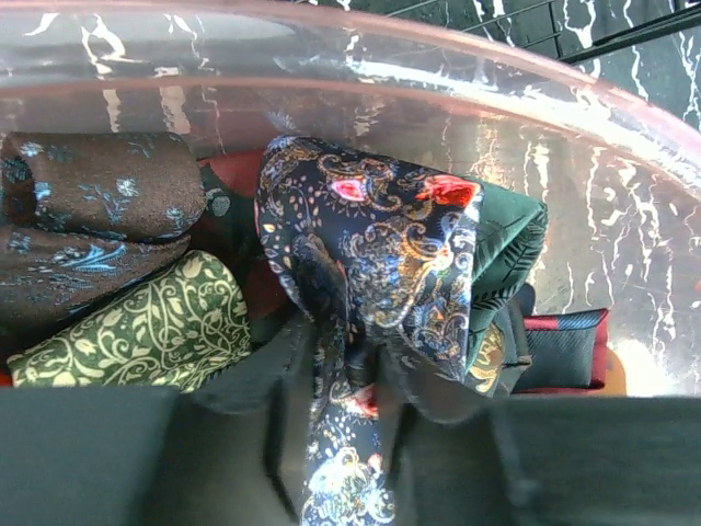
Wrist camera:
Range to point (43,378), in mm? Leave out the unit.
104
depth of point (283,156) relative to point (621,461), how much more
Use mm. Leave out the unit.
95
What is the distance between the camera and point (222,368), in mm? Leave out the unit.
148
